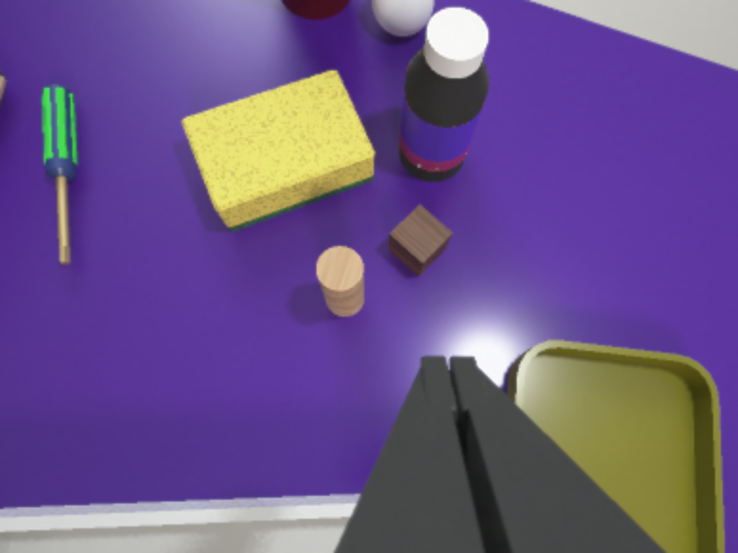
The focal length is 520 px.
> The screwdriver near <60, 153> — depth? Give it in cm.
34 cm
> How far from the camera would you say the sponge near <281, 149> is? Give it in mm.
321 mm
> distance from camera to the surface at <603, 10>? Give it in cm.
121 cm
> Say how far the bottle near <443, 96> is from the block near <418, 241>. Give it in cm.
8 cm
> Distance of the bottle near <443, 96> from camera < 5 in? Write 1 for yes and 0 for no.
0
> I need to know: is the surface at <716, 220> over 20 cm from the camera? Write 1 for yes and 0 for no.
1
